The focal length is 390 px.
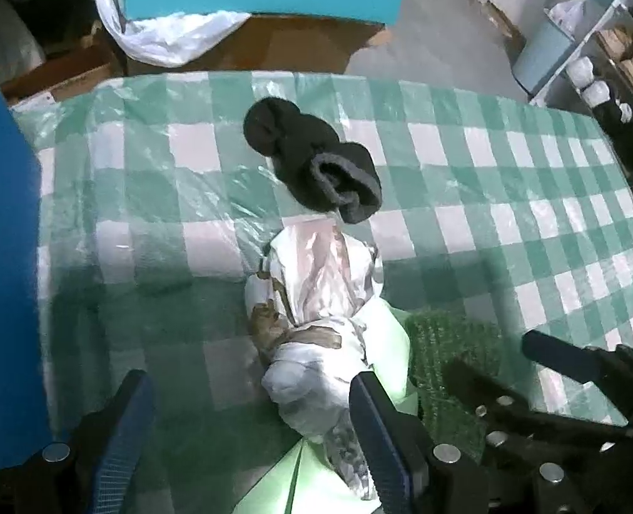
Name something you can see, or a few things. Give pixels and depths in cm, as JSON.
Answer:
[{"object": "pale green sheet", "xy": [303, 513], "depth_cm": 16.1}, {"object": "dark grey sock", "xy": [318, 163], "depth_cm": 19.5}, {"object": "green checked table", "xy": [534, 206], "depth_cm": 31.4}]

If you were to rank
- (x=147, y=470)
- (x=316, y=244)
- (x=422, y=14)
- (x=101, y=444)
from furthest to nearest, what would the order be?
1. (x=422, y=14)
2. (x=316, y=244)
3. (x=147, y=470)
4. (x=101, y=444)

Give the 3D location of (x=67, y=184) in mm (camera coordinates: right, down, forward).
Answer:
(-141, -44, 184)

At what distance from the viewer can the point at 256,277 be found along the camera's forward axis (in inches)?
7.44

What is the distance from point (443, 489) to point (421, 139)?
0.265 m

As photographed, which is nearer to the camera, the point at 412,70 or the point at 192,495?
the point at 192,495

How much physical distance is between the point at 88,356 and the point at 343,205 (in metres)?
0.159

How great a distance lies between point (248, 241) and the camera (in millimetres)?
213

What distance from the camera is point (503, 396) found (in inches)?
5.71

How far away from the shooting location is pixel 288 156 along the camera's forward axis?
0.215 metres

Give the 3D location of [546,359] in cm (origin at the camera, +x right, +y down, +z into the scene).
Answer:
(14.2, 5.8, 19.6)

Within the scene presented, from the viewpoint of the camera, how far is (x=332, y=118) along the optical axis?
0.851 feet

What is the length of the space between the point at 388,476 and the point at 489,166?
29.5 cm

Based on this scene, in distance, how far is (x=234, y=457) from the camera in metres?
0.164

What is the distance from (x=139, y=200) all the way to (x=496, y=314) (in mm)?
252

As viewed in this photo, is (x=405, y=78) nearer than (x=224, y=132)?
No

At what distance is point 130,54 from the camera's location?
34.4cm

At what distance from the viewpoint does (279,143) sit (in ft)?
0.729
